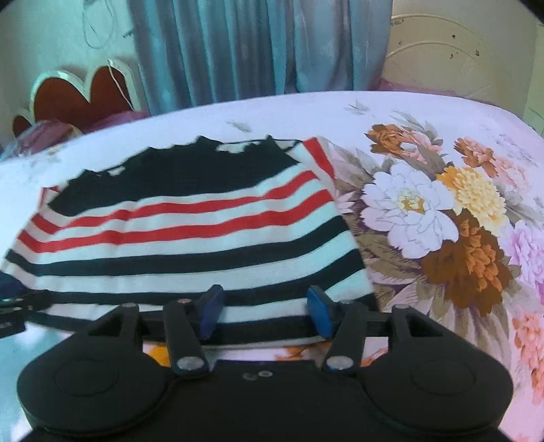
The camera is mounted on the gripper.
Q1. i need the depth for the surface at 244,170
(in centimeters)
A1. Around 29.0 cm

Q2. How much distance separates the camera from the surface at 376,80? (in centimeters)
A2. Around 119.8 cm

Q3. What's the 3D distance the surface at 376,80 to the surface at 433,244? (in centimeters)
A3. Around 142.9 cm

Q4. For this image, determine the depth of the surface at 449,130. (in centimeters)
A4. Around 35.5 cm

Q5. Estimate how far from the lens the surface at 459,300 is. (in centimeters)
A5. Around 16.5 cm

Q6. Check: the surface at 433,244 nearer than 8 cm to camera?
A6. No

